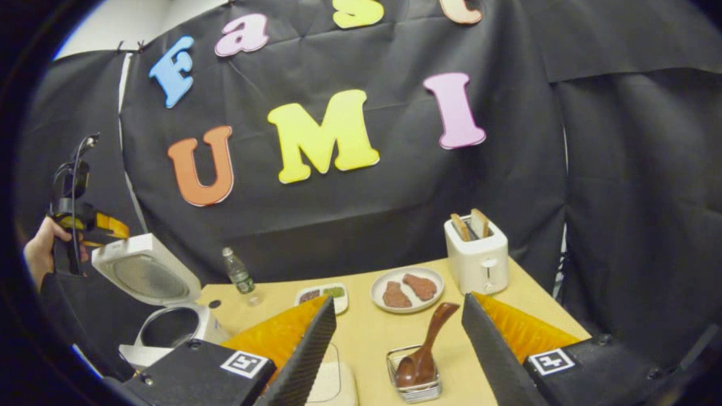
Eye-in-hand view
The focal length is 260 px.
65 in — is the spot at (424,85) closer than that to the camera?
Yes.
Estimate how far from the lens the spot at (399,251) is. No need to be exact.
Roughly 36 in.
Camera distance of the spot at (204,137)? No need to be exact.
Roughly 33 in.
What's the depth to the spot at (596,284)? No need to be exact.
Roughly 26 in.
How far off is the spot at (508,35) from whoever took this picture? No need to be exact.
Roughly 28 in.
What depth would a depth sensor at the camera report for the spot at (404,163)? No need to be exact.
Roughly 34 in.
